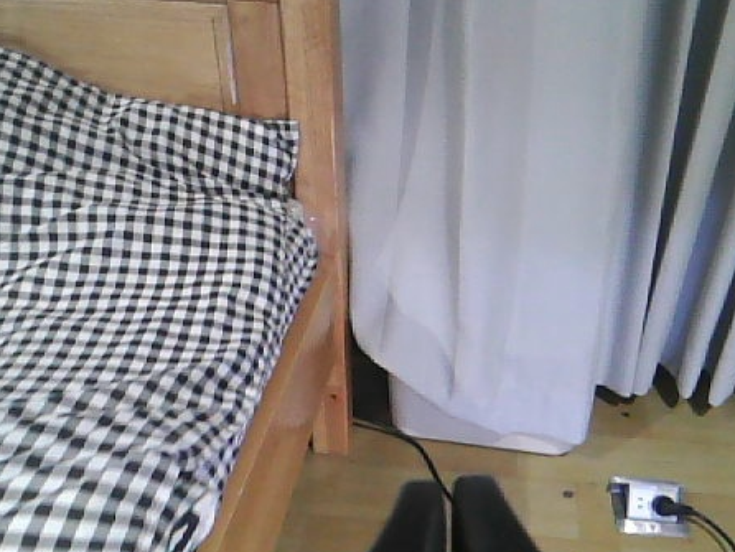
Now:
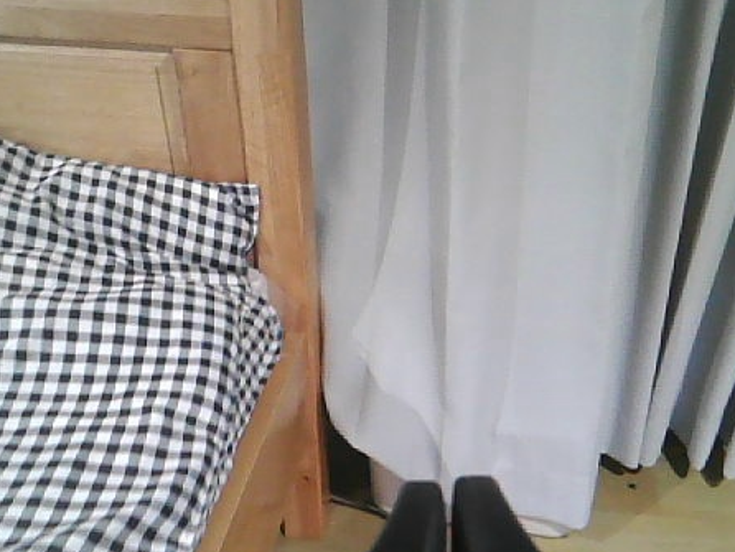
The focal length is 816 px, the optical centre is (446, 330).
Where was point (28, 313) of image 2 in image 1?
[111, 218]
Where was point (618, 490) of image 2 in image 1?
[613, 418]
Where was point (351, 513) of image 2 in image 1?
[372, 434]
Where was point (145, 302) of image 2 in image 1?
[207, 213]
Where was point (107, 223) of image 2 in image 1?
[169, 152]
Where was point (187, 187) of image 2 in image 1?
[236, 123]
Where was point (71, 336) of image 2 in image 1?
[147, 238]
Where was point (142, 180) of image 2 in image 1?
[198, 116]
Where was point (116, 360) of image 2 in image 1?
[185, 259]
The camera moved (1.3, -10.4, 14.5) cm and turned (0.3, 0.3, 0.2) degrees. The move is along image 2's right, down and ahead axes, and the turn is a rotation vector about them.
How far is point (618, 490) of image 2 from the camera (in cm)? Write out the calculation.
Same point in image 1: (613, 418)
Lens distortion: small
Without the rotation = (613, 418) rotated by (-0.3, -0.3, -0.2) degrees = (609, 422)
Shift in y = 422 - 490 = -68 px
Pixels from centre = 422 - 330 = 92 px
Depth = (focal length · move down - pixels from centre · move ahead) / shift = (816 · (-10.4) - 92 · 14.5) / (-68) = (-8486.4 - 1334) / (-68) = -9820.4 / (-68) = 144.4 cm
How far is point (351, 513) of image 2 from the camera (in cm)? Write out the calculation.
Same point in image 1: (372, 434)
Lens distortion: small
Without the rotation = (372, 434) rotated by (-0.3, -0.3, -0.2) degrees = (368, 439)
Shift in y = 439 - 513 = -74 px
Pixels from centre = 439 - 330 = 109 px
Depth = (focal length · move down - pixels from centre · move ahead) / shift = (816 · (-10.4) - 109 · 14.5) / (-74) = (-8486.4 - 1580.5) / (-74) = -10066.9 / (-74) = 136.0 cm
